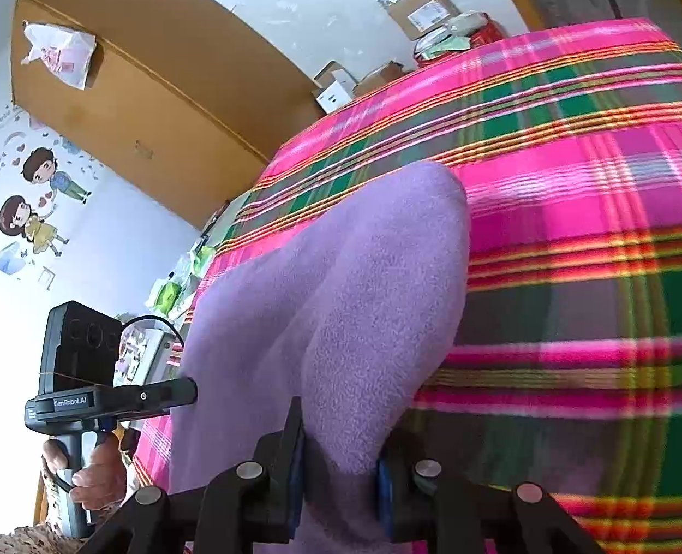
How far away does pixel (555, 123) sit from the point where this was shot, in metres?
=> Roughly 0.22 m.
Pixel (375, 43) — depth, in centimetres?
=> I'd say 111 cm.
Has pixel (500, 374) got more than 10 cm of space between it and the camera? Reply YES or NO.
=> YES.
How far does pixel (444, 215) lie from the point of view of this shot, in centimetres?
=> 12 cm from the camera.
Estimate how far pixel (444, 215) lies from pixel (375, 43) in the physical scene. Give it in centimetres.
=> The distance is about 136 cm.
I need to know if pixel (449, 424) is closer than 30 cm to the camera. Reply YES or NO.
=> YES.
